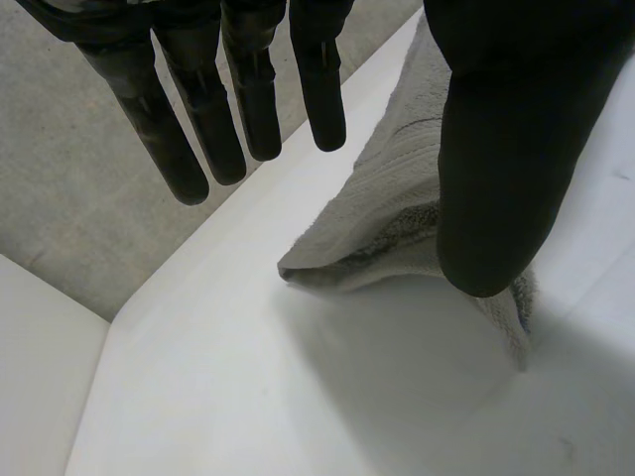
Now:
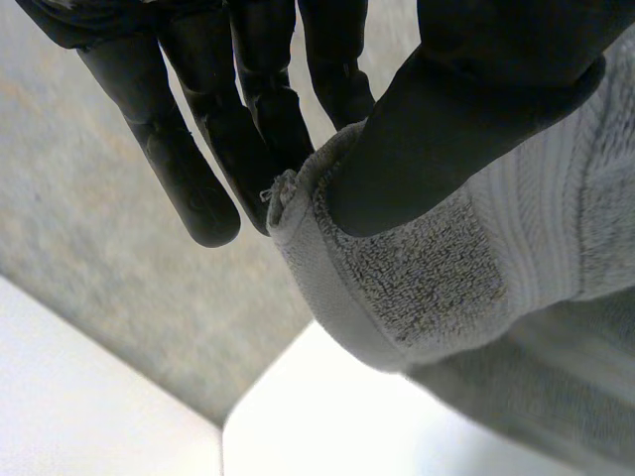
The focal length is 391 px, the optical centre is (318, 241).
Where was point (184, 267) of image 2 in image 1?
[52, 123]
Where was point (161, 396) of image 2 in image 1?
[28, 279]
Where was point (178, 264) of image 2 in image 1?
[44, 119]
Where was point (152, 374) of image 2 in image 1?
[19, 255]
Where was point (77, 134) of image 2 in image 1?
out of view
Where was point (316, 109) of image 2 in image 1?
out of view
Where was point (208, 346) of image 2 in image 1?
[92, 227]
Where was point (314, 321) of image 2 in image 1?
[222, 205]
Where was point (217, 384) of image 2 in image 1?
[106, 272]
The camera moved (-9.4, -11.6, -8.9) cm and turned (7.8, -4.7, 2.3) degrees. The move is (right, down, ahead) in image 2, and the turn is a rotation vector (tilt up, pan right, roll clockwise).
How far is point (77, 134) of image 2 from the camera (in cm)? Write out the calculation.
Match in image 1: out of view, so can't triangulate
Depth ≈ 58.0 cm
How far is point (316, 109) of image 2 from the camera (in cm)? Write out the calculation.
Match in image 1: out of view, so can't triangulate
Depth ≈ 67.3 cm
